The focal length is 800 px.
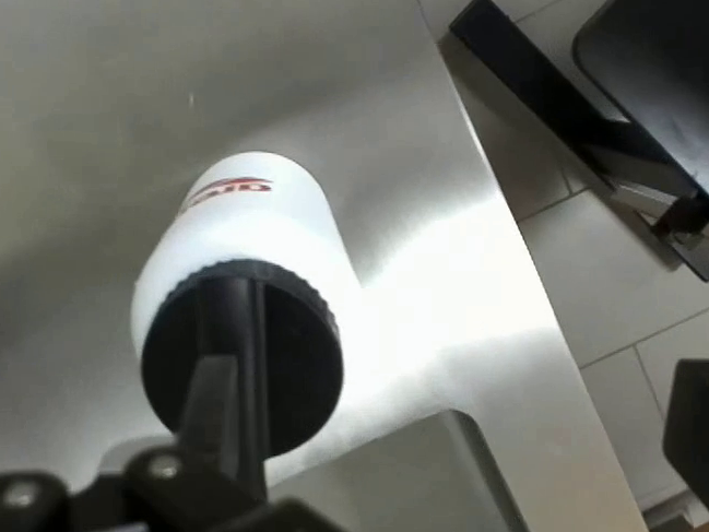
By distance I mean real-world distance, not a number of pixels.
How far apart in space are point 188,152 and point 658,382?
4.563 feet

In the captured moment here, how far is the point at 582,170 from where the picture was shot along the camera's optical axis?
1491 mm

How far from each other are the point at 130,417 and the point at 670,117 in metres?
0.451

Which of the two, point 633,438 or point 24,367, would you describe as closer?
point 24,367

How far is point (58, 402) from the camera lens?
50.7 cm

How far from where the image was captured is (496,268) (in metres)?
0.511

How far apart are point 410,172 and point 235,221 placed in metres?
0.225

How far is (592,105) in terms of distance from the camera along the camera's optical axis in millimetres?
1334

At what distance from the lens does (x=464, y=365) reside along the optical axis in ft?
1.722

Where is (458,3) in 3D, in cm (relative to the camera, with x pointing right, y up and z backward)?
(16.5, 42.4, -133.3)

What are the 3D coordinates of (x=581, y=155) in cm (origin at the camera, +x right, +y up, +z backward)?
(37.3, 18.1, -136.6)

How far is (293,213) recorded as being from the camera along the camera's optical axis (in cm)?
31.2

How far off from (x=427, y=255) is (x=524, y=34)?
95.3 cm

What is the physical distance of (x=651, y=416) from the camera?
5.441 ft

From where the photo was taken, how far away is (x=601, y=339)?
160.6 centimetres

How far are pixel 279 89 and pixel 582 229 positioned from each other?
114.9 cm

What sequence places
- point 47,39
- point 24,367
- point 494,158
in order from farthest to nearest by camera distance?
point 494,158 > point 24,367 > point 47,39

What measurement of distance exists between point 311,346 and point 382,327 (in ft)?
0.858

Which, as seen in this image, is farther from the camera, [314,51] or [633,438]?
[633,438]

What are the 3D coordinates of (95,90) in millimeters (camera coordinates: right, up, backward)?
(-152, 103, -464)

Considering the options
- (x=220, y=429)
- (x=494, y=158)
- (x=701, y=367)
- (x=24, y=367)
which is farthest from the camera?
(x=494, y=158)

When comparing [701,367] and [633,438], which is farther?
[633,438]

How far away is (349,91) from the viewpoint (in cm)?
47.8
